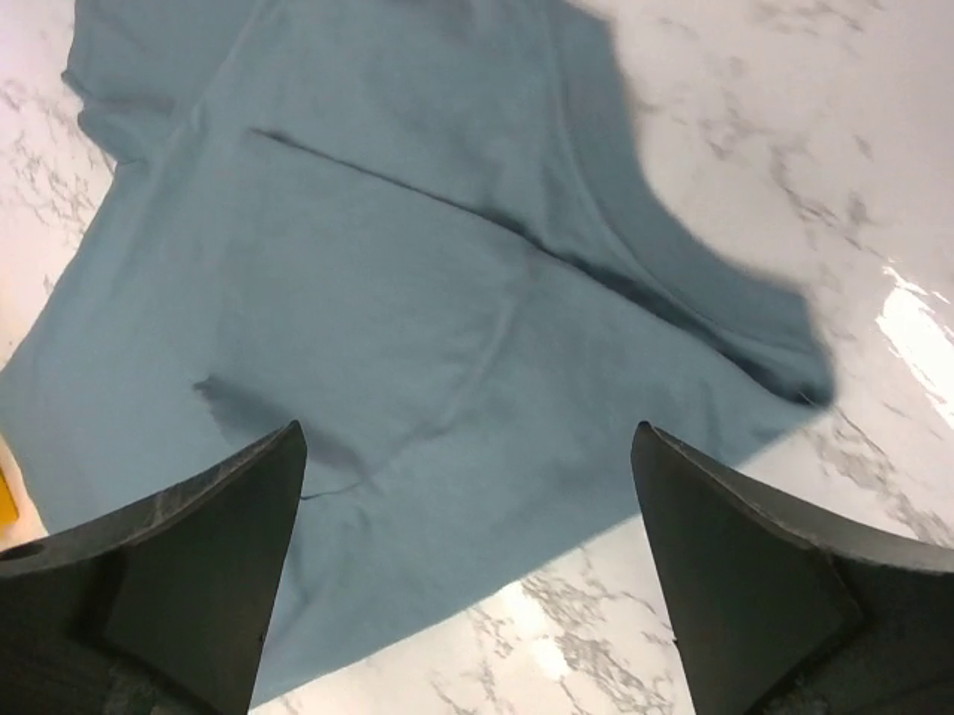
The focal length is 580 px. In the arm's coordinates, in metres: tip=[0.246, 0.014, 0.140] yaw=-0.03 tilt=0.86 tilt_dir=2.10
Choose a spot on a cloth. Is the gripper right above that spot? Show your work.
Cloth: pixel (382, 230)
Where the gripper would land: (622, 363)
Offset right in the image ≈ -0.131 m
Offset up in the image ≈ 0.062 m
Image right, in the arm's axes = (cos(yaw), sin(yaw)) = (cos(-0.03), sin(-0.03)) = (1.000, -0.030)
Image up, in the arm's axes = (-sin(yaw), cos(yaw)) = (0.030, 1.000)
Move = offset right × image right + offset up × image up = -0.131 × (1.000, -0.030) + 0.062 × (0.030, 1.000) = (-0.129, 0.066) m
New position = tip + move = (0.246, 0.014) + (-0.129, 0.066) = (0.117, 0.080) m
Length of the move = √((-0.129)² + 0.066²) = 0.145 m
Lined up (within 0.02 m)? 0.145 ≥ 0.02, so no
